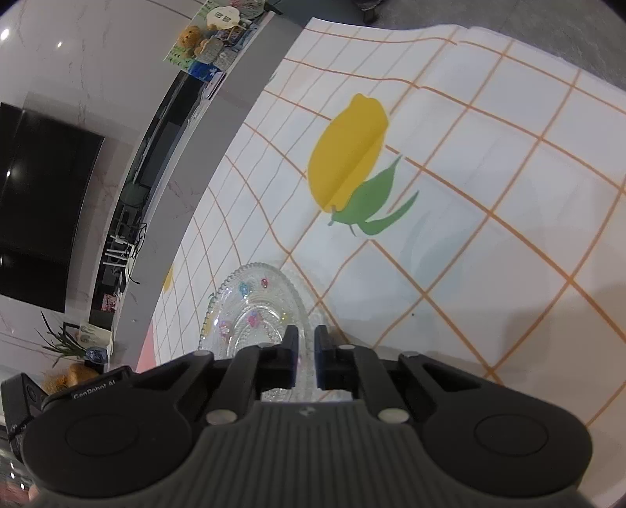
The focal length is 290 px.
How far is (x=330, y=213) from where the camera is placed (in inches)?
7.64

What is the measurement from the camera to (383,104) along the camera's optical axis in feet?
0.592

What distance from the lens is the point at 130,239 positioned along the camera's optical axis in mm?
1490

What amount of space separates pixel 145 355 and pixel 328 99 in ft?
1.688

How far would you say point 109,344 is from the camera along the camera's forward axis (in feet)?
5.570

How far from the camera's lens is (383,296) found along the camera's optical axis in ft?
0.492

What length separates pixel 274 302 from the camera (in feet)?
0.615

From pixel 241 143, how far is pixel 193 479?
1.181ft

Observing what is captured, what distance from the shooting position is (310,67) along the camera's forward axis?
0.275 metres

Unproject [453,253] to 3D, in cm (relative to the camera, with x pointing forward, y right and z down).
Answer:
(12.7, 6.8, -0.4)

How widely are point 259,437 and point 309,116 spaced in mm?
264

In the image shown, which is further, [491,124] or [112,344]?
[112,344]

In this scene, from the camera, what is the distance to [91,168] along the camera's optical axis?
1.121 metres

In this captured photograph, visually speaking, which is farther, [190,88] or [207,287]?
[190,88]

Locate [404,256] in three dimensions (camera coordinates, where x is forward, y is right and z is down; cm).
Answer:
(14.6, 4.9, -0.4)

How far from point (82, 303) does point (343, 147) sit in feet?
7.131

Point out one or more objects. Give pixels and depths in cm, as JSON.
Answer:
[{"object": "cloth-covered table", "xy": [489, 254], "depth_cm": 11.3}]

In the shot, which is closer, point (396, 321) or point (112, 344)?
point (396, 321)
